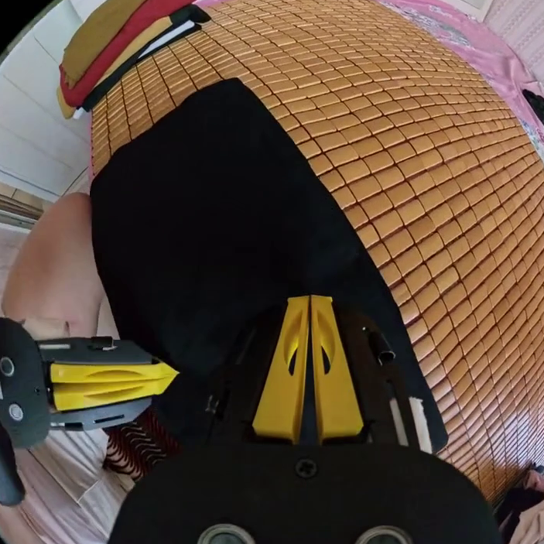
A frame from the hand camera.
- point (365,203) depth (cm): 23.7
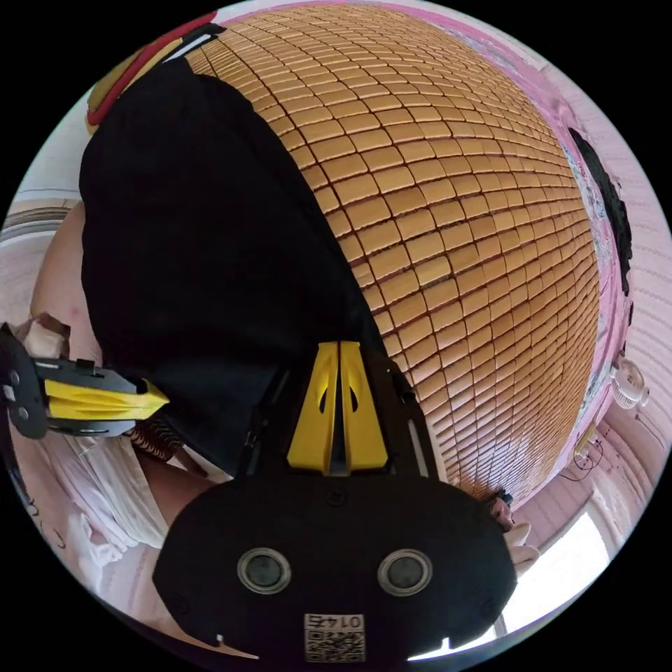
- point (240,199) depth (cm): 13.7
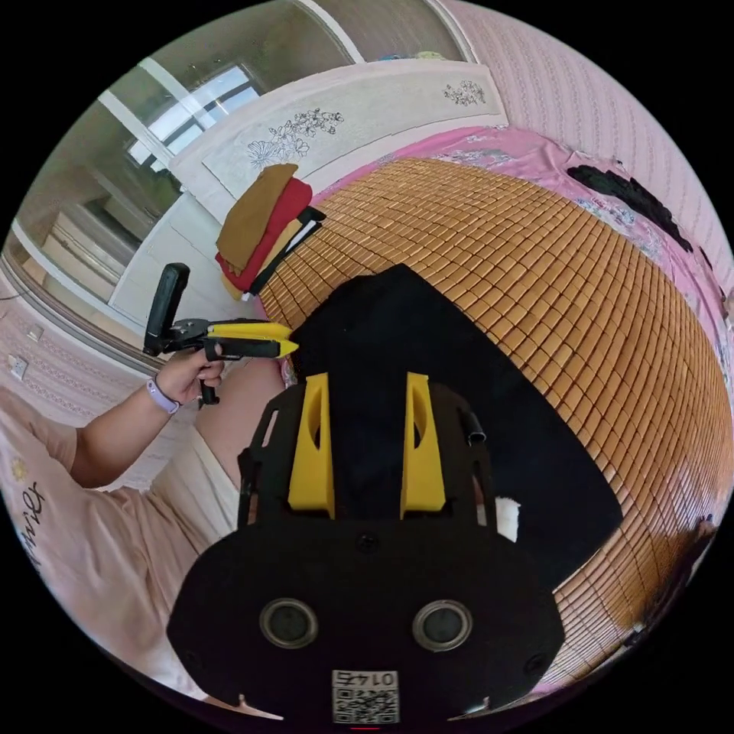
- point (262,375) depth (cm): 41.5
